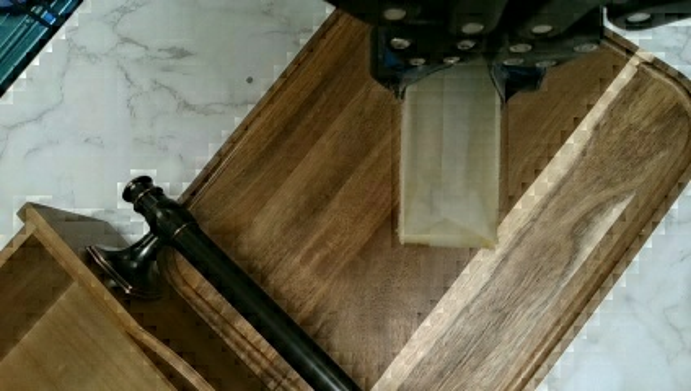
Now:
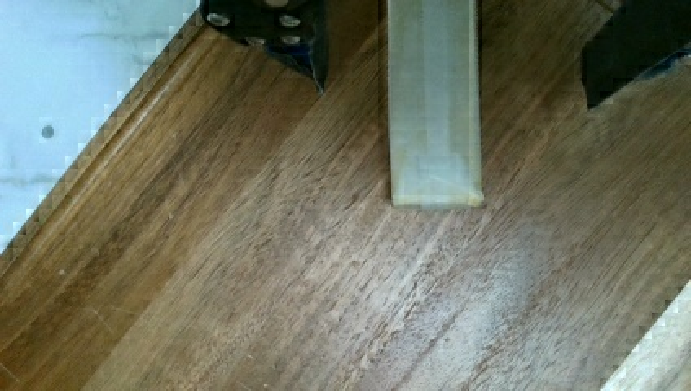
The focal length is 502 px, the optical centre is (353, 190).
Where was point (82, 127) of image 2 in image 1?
[268, 77]
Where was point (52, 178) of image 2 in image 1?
[252, 102]
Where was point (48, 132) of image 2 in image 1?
[249, 80]
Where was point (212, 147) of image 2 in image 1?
[338, 77]
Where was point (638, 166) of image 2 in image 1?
[547, 75]
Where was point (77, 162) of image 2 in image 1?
[271, 88]
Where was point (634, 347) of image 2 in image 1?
[550, 159]
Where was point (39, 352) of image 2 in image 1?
[252, 178]
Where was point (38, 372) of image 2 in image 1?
[251, 188]
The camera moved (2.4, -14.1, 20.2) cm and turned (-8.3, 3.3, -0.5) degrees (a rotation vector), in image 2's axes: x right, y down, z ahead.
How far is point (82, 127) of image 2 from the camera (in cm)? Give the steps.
In image 1: (268, 77)
Lens distortion: small
With the camera's turn undone = (268, 77) rotated by (8.3, -3.3, 0.5) degrees = (235, -5)
Disparity in x = 235 - 82 = 153 px
Pixels from centre = 235 - 353 = -118 px
Depth = (focal length · move right - pixels from centre · move ahead) / disparity = (502 · 2.4 - (-118) · 20.2) / 153 = (1204.8 - (-2383.6)) / 153 = 3588.4 / 153 = 23.5 cm
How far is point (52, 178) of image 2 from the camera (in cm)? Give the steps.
In image 1: (252, 102)
Lens distortion: small
With the camera's turn undone = (252, 102) rotated by (8.3, -3.3, 0.5) degrees = (218, 22)
Disparity in x = 218 - 52 = 166 px
Pixels from centre = 218 - 353 = -135 px
Depth = (focal length · move right - pixels from centre · move ahead) / disparity = (502 · 2.4 - (-135) · 20.2) / 166 = (1204.8 - (-2727)) / 166 = 3931.8 / 166 = 23.7 cm
